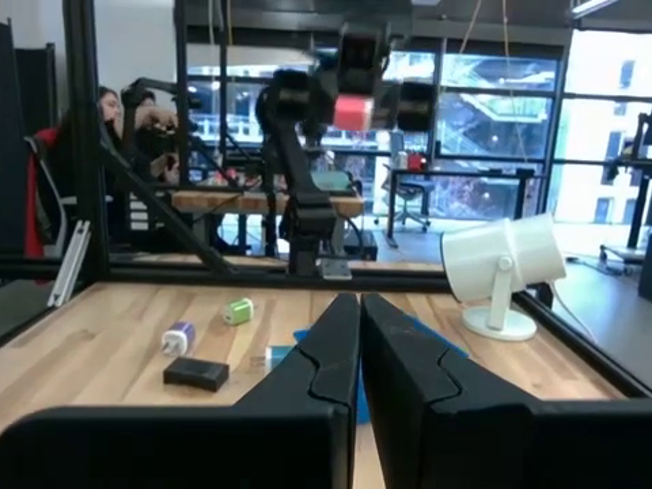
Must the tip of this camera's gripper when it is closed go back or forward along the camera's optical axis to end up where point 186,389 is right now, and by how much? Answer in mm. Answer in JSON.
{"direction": "forward", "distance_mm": 354}

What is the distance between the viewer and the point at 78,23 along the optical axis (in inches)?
26.04

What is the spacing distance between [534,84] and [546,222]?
411.2 cm

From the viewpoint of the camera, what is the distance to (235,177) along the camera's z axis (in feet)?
6.826

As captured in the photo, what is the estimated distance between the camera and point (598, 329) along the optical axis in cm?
256.5

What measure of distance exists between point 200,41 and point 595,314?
3.485 metres

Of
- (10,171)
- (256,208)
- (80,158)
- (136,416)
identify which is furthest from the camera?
(10,171)

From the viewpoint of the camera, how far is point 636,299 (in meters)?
3.065

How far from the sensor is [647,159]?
3.284m

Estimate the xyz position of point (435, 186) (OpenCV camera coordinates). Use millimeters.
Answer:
(1057, -560, 4266)

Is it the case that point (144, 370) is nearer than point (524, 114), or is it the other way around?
point (144, 370)

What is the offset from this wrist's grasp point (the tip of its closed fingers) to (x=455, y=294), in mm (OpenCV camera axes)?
(176, 54, 524)

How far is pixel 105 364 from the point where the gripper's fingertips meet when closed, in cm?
48.5

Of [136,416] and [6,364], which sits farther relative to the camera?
[6,364]

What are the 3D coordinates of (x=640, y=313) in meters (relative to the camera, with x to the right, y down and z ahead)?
(2.025, 0.442, 2.822)

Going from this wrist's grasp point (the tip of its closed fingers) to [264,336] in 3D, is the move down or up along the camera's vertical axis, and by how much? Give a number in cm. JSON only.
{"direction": "down", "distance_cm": 10.5}

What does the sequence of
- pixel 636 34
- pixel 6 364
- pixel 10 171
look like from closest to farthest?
pixel 6 364, pixel 10 171, pixel 636 34

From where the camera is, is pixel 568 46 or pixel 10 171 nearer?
pixel 10 171

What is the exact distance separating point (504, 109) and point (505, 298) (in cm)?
406.3

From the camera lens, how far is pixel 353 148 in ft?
13.482

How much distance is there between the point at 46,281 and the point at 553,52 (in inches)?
178.34

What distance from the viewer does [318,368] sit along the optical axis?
6.7 cm

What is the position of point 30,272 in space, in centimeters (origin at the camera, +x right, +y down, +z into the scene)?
(-52.4, 4.9, 77.4)

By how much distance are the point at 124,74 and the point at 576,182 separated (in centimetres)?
411.6

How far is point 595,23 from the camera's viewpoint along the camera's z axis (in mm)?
3905

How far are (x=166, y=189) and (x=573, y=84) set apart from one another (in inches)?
154.26

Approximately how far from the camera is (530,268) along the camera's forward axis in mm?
596
